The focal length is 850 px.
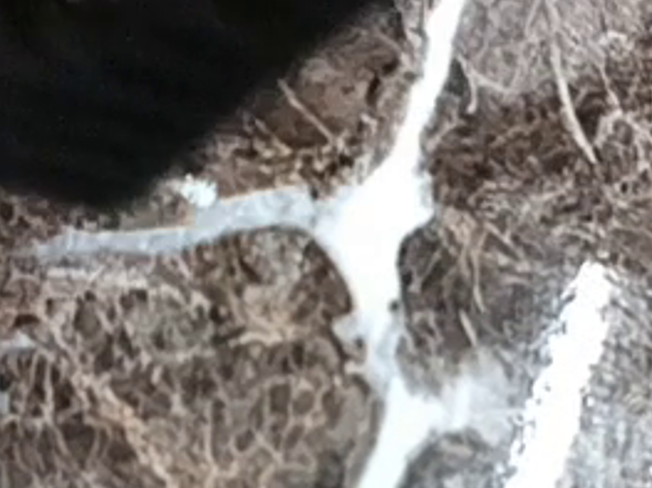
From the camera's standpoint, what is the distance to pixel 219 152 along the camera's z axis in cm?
11.2

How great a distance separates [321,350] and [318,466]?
0.015 meters

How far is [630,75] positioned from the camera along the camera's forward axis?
0.124 metres

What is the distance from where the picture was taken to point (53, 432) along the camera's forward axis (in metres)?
0.099

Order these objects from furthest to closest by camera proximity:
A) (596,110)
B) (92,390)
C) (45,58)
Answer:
(596,110)
(92,390)
(45,58)

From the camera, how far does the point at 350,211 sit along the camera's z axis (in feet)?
0.368

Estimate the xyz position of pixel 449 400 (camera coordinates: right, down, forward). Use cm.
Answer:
(1.6, 2.0, 10.7)

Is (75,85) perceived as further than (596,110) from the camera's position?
No

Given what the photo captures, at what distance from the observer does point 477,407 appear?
10.7cm

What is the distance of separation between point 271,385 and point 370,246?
22 millimetres

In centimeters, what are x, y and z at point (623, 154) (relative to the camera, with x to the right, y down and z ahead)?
(4.4, -1.4, 12.0)

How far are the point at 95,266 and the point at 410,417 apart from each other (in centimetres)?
4.4

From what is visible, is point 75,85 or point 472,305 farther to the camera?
point 472,305

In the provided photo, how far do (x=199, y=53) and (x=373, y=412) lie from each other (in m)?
0.070

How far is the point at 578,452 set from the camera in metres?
0.107

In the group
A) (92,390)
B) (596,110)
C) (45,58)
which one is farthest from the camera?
(596,110)

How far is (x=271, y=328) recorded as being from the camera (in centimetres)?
10.7

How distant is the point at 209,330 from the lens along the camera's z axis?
0.105m

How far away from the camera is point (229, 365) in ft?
0.343

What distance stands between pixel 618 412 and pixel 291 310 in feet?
0.153

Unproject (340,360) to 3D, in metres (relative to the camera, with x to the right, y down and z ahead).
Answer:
(0.002, 0.015, 0.107)

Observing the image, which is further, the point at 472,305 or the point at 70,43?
the point at 472,305
